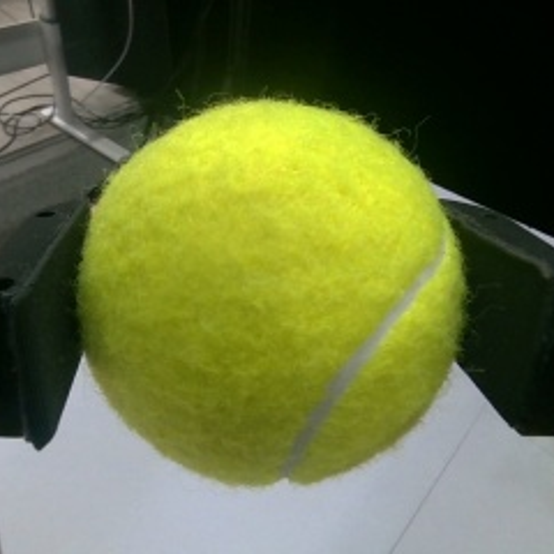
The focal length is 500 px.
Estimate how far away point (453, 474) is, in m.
0.312
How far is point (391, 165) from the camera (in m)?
0.064
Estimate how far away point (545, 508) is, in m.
0.299
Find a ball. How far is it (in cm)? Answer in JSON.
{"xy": [264, 287], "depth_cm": 5.4}
